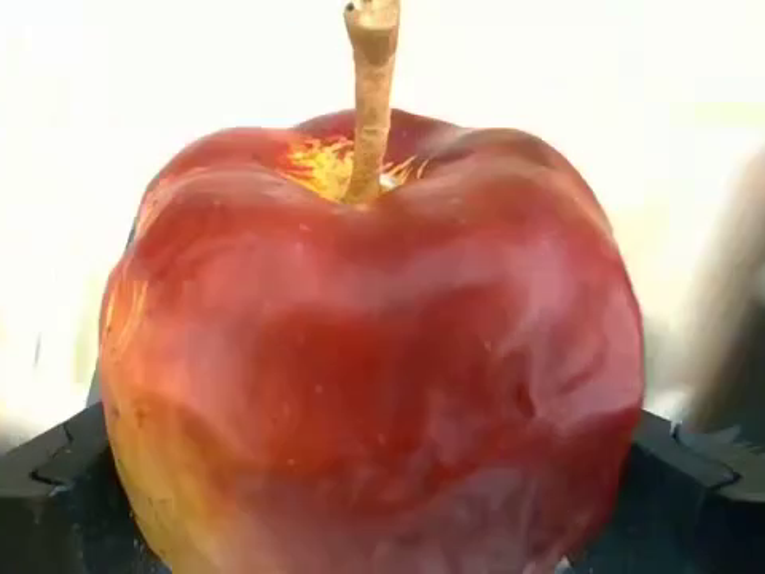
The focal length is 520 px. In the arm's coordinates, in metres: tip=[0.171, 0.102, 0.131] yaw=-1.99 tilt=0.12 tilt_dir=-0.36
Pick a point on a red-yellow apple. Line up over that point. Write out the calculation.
Red-yellow apple: pixel (370, 351)
Where the gripper would land: (358, 378)
Offset right in the picture ~ -0.002 m
Offset up in the picture ~ 0.022 m
Picture right, in the arm's axes = (cos(yaw), sin(yaw)) = (cos(-1.99), sin(-1.99)) = (-0.407, -0.913)
Picture up, in the arm's axes = (-sin(yaw), cos(yaw)) = (0.913, -0.407)
Move = offset right * picture right + offset up * picture up = -0.002 * (-0.407, -0.913) + 0.022 * (0.913, -0.407) = (0.021, -0.007) m
Goal = tip + move = (0.171, 0.102) + (0.021, -0.007) = (0.192, 0.095) m
Distance to move = sqrt(0.021**2 + (-0.007)**2) = 0.022 m
Lined up already (within 0.02 m)? 0.022 >= 0.02, so no
